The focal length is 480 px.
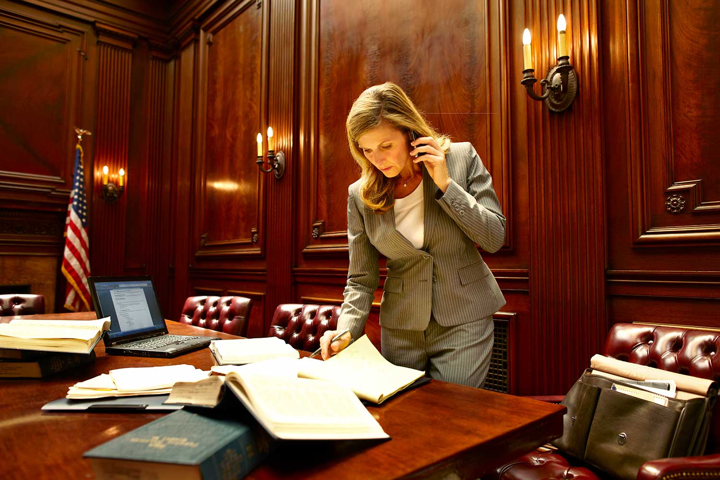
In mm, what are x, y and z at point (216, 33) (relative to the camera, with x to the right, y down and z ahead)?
(-1525, -2199, 5094)

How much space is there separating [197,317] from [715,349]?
2443mm

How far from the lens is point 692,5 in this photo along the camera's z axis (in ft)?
6.18

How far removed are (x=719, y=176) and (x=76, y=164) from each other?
531 centimetres

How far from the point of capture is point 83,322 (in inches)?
61.0

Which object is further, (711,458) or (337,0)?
(337,0)

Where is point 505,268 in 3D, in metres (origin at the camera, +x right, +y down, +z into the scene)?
(0.74, 0.15, 2.43)

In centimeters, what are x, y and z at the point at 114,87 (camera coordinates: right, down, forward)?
(-279, -174, 545)

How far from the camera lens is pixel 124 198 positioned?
5.46m

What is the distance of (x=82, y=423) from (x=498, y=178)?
6.92 feet

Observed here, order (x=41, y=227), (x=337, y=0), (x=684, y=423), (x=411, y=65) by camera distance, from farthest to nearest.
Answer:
(x=41, y=227)
(x=337, y=0)
(x=411, y=65)
(x=684, y=423)

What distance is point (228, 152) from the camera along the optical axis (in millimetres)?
4719

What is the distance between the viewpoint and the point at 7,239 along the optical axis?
473cm

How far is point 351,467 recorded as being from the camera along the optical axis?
67 centimetres

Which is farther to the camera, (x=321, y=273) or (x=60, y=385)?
(x=321, y=273)

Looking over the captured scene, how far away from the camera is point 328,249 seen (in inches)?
135

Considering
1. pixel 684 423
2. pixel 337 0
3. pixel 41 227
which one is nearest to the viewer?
pixel 684 423

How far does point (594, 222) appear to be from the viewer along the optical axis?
2066 millimetres

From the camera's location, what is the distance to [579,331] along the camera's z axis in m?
2.09

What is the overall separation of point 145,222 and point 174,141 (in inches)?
40.2

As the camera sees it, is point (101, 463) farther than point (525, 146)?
No

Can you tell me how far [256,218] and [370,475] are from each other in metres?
3.75

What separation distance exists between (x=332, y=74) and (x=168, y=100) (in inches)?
122
